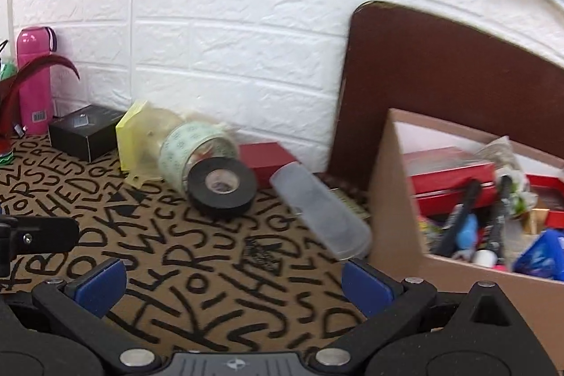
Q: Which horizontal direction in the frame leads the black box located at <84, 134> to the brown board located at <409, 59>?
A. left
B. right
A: B. right
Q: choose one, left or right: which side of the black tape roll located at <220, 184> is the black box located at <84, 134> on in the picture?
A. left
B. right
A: A. left
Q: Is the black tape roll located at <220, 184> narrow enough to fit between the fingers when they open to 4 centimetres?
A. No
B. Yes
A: A. No
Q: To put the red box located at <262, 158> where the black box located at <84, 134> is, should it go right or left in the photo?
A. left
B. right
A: A. left
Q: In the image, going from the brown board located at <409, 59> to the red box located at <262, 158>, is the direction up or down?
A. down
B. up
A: A. down
